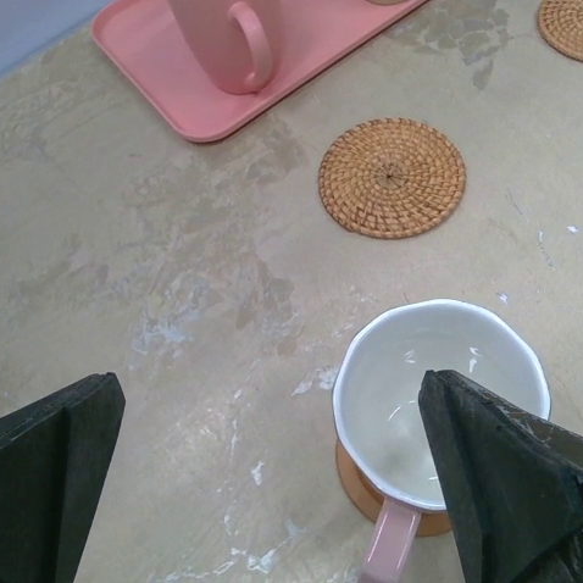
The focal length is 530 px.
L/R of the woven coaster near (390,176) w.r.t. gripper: right
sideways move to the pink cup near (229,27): left by 42 mm
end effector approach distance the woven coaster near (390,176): 246 mm
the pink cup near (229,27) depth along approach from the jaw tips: 310 mm
